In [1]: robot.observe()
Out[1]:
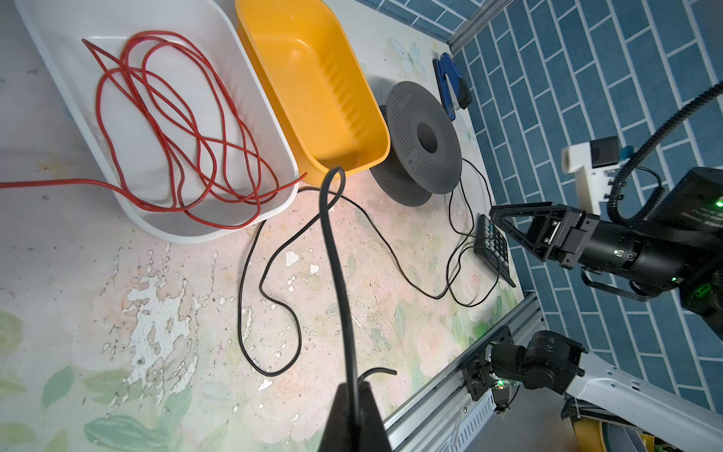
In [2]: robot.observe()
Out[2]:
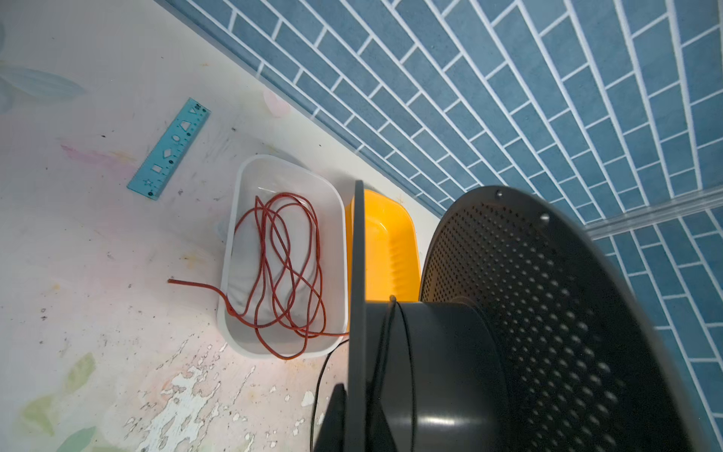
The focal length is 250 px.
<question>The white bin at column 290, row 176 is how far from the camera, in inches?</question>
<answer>15 inches</answer>
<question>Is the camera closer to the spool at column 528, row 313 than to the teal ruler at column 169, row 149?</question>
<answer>yes</answer>
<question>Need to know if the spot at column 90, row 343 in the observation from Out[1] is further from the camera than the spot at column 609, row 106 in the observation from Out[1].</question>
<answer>no</answer>
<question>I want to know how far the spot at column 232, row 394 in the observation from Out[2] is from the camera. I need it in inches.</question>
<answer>12 inches</answer>
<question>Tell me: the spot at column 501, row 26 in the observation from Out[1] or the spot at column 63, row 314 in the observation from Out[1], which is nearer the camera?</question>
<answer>the spot at column 63, row 314 in the observation from Out[1]</answer>
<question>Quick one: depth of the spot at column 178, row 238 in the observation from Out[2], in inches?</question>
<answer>12 inches</answer>
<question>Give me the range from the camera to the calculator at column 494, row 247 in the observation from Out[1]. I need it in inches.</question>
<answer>24 inches</answer>
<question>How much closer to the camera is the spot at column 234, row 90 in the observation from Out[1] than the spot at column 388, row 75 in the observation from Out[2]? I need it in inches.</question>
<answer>6 inches</answer>
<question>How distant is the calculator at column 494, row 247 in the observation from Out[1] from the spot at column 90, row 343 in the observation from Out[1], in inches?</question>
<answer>27 inches</answer>
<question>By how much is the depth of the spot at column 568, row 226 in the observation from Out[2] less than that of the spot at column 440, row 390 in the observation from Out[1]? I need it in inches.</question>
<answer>15 inches</answer>
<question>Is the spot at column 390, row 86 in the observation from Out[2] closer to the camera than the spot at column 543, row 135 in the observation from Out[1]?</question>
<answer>yes</answer>
